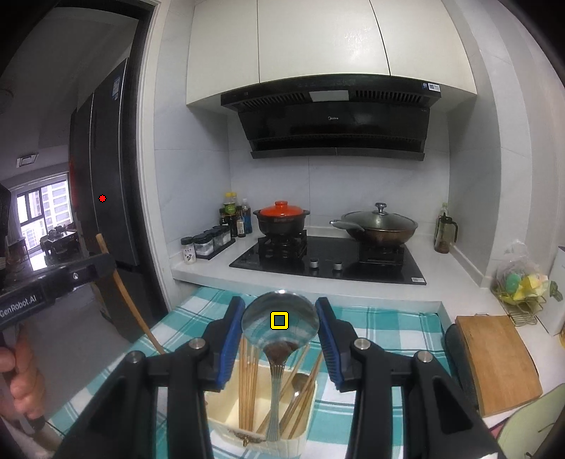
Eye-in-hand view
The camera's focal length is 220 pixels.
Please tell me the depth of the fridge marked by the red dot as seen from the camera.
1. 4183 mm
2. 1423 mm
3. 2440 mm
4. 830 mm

4. 830 mm

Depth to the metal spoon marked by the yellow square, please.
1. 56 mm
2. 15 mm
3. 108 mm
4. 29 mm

3. 108 mm

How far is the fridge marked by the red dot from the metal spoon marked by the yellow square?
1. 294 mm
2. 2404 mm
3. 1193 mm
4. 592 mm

3. 1193 mm

